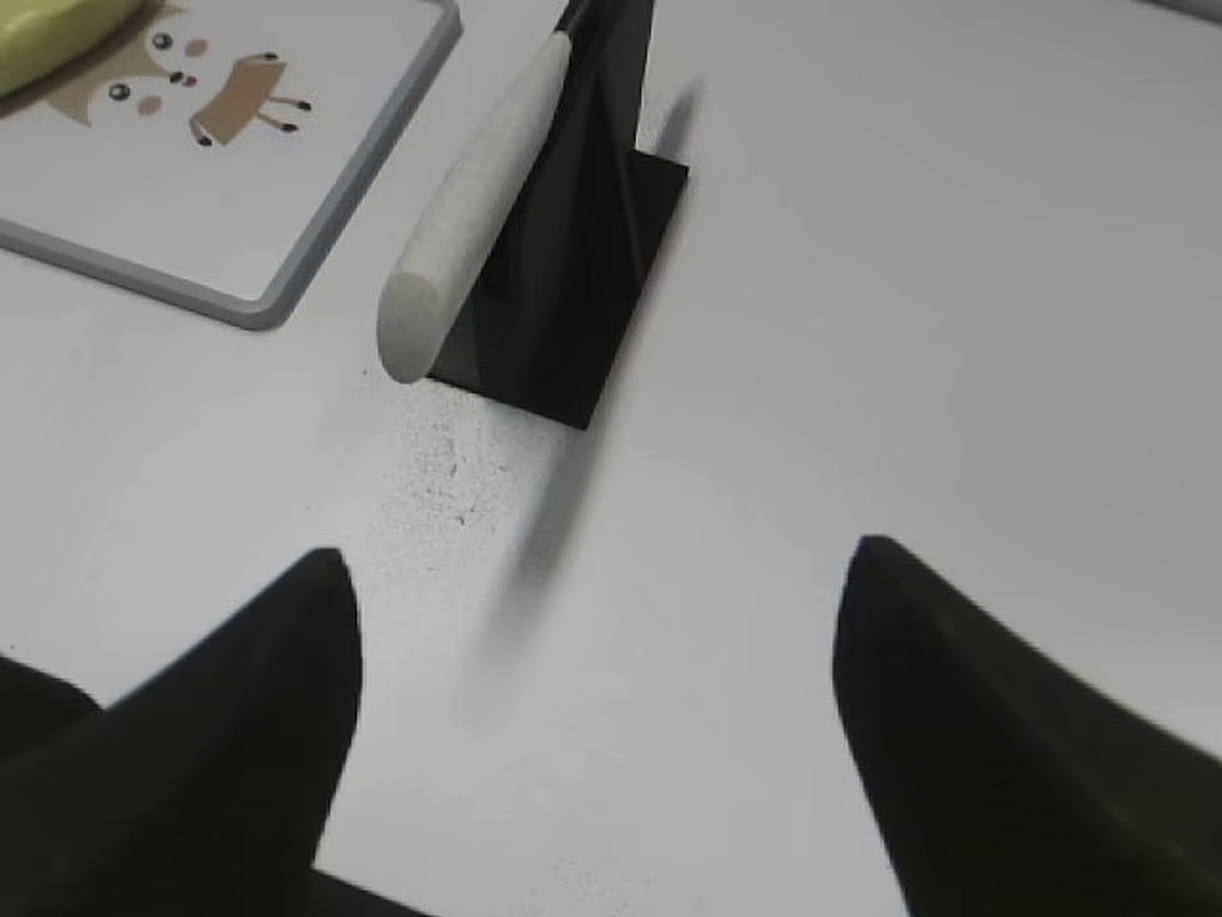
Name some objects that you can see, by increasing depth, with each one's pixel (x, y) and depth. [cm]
1. knife with white handle: [422, 298], 24.1 cm
2. white cutting board: [209, 161], 43.9 cm

